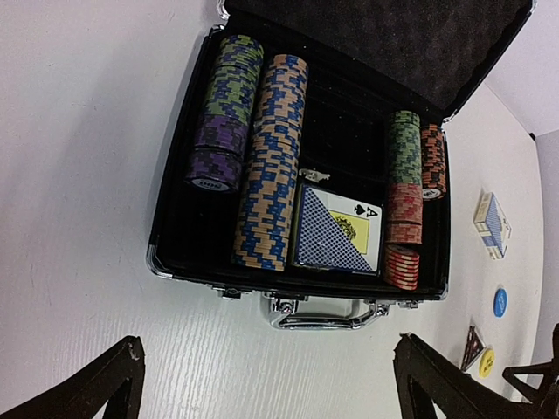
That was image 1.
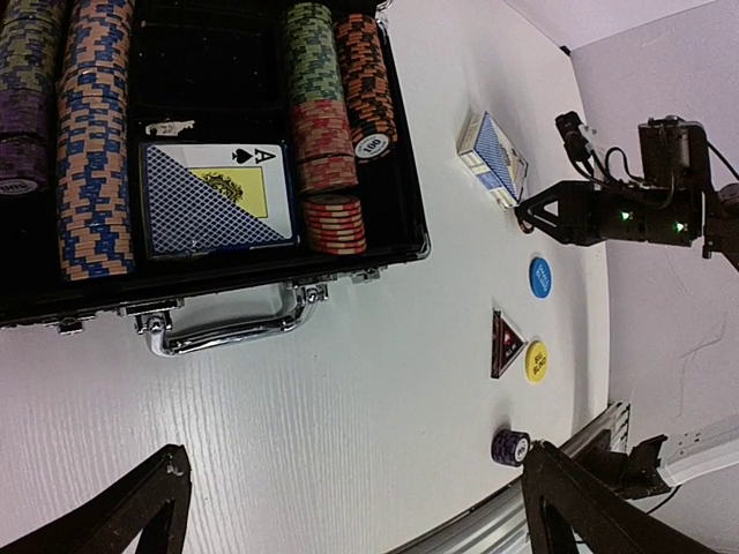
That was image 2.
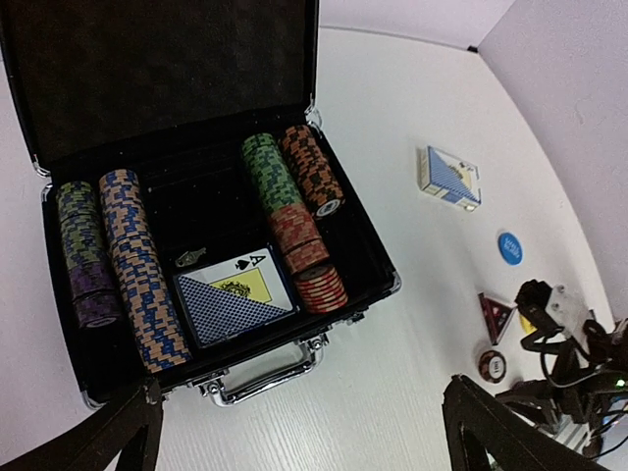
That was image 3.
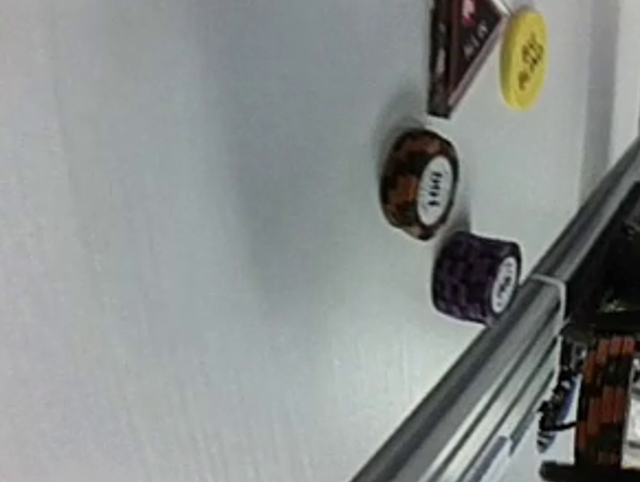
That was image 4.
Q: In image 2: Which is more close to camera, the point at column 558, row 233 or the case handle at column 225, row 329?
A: The case handle at column 225, row 329 is closer.
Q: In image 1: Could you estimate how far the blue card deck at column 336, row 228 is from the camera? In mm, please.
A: Looks like 244 mm.
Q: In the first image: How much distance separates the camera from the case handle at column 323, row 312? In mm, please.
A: Roughly 259 mm.
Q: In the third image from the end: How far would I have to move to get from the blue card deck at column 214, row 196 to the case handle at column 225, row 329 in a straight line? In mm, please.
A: ~79 mm
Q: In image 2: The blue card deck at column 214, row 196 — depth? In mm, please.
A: 209 mm from the camera.
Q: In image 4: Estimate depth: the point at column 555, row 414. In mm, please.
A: It's roughly 521 mm from the lens.
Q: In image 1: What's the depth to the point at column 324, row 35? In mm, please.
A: Around 251 mm.
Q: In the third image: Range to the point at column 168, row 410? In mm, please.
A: Estimated at 242 mm.
